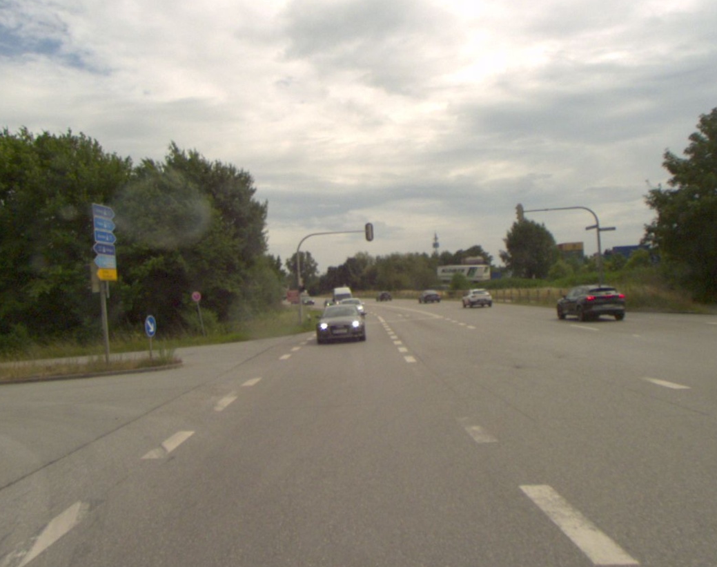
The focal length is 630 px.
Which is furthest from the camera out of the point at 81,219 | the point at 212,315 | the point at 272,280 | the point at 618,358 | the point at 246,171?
the point at 272,280

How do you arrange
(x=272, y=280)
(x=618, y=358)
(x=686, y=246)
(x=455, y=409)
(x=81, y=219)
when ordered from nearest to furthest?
(x=455, y=409), (x=618, y=358), (x=81, y=219), (x=686, y=246), (x=272, y=280)

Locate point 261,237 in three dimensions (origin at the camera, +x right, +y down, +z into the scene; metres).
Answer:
(-6.18, -2.80, 38.80)

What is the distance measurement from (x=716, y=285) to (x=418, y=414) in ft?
107

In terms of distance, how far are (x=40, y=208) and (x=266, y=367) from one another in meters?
17.7

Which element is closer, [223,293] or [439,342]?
[439,342]

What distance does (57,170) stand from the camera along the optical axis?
29.2m

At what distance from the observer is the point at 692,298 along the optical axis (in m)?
30.6

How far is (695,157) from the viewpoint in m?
33.1

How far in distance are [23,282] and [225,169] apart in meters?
12.5

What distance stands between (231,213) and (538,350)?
2550 cm

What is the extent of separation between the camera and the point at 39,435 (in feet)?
30.4

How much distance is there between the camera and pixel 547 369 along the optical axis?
496 inches

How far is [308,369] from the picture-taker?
16.0m

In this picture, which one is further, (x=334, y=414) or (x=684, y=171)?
(x=684, y=171)

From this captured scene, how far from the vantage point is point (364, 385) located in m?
11.8

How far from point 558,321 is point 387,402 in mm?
18610

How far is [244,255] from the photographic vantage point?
3815 centimetres

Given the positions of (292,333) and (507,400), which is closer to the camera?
(507,400)

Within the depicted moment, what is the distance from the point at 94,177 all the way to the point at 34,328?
8.68 m

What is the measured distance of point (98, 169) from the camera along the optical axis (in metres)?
28.6

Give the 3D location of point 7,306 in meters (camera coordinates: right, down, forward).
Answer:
(-16.04, 1.11, 27.79)

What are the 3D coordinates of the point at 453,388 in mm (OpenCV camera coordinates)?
(1558, 1782, 10633)
